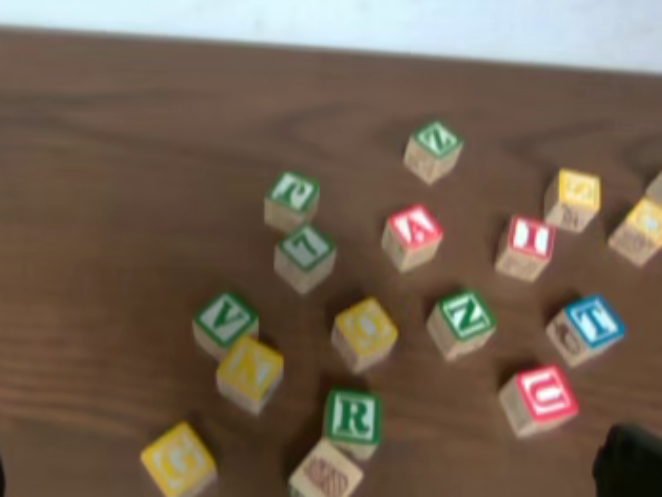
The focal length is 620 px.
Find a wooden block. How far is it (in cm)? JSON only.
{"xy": [177, 459], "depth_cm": 33.5}
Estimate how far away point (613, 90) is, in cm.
55.0
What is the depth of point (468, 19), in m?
0.53
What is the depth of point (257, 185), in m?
0.47
